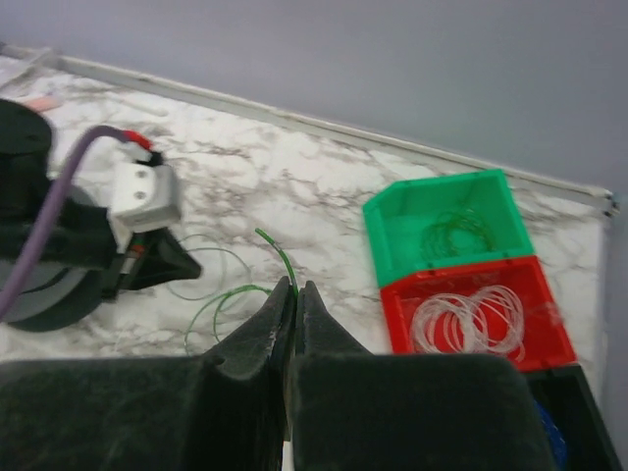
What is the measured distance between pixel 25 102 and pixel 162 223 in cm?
59.3

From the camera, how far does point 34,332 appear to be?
0.510 meters

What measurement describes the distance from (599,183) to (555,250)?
138mm

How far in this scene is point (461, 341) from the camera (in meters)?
0.474

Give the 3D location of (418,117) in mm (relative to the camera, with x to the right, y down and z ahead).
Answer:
(152, -181, 574)

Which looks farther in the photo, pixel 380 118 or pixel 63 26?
pixel 63 26

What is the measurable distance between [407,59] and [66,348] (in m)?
0.583

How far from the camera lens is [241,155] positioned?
0.618 m

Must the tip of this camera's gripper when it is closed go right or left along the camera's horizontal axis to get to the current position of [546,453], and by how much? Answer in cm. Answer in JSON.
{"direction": "right", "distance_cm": 2.3}

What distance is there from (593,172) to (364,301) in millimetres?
382

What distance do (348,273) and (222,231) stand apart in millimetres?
194

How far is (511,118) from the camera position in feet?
1.692

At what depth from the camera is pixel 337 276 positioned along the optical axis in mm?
525

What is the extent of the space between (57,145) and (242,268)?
0.407m

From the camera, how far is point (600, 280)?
50.8 cm

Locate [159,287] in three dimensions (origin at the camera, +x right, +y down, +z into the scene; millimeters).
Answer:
(-218, 67, 530)

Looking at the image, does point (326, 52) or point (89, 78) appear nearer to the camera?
point (326, 52)

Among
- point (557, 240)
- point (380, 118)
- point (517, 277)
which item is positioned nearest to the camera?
point (517, 277)

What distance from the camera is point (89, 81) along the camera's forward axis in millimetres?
707

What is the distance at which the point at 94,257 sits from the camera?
317 millimetres

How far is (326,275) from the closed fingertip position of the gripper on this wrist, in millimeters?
379

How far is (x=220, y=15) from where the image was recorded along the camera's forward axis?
1.746 ft

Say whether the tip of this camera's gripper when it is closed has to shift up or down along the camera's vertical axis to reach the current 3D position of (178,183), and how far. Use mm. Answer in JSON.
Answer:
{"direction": "up", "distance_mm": 63}

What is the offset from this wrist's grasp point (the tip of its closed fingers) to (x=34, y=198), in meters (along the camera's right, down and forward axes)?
(-0.194, -0.048, 0.120)

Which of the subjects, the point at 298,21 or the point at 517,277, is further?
the point at 298,21

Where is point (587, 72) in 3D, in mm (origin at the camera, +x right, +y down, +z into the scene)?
(303, -187, 427)

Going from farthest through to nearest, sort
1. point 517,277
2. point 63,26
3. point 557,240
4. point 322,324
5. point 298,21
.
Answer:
point 63,26 → point 557,240 → point 298,21 → point 517,277 → point 322,324
